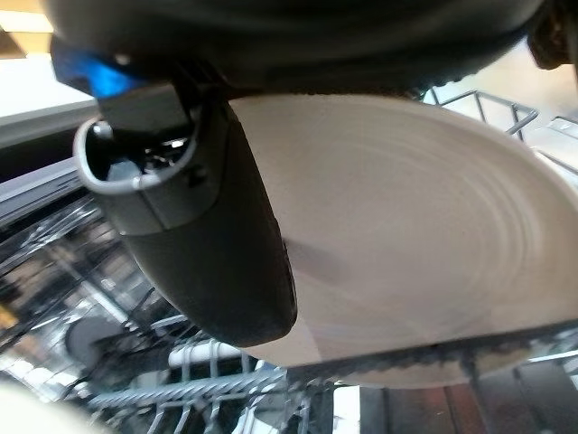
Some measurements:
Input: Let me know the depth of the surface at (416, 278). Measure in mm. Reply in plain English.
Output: The surface at (416, 278) is at a depth of 136 millimeters.
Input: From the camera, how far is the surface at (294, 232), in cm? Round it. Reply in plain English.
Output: The camera is separated from the surface at (294, 232) by 12 centimeters.
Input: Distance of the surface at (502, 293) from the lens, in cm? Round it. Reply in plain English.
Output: In this image, the depth of the surface at (502, 293) is roughly 13 centimeters.
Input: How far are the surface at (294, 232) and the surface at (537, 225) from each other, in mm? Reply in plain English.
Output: The distance of the surface at (294, 232) from the surface at (537, 225) is about 92 millimeters.
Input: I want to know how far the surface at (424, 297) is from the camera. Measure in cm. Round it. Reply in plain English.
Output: The surface at (424, 297) sits 14 centimeters from the camera.
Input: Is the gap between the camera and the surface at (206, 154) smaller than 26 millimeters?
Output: no
